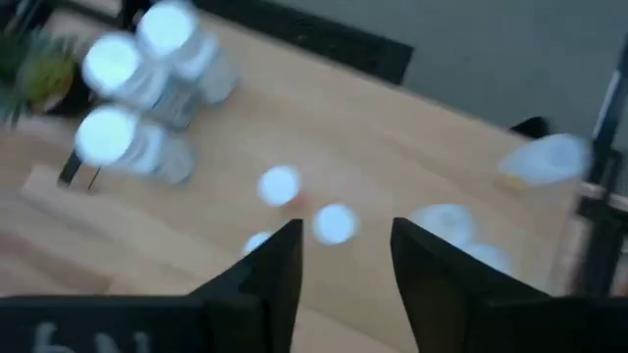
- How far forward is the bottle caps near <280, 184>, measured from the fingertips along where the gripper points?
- Something like 16.4 centimeters.
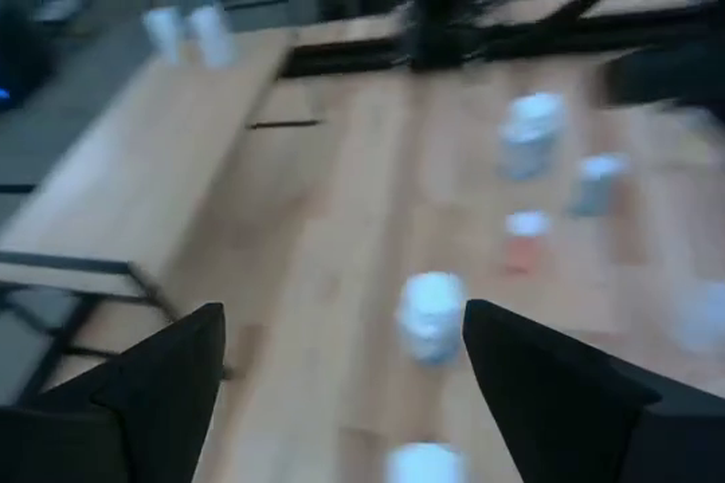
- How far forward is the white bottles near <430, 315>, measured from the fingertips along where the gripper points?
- Something like 19.4 centimeters.
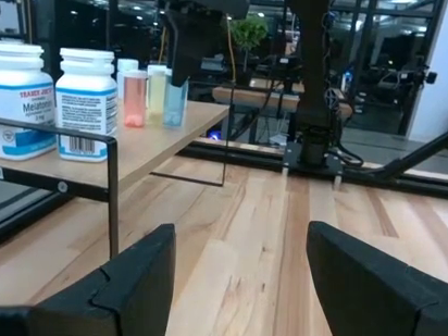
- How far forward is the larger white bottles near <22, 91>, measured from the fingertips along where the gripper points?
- Something like 16.0 centimeters.
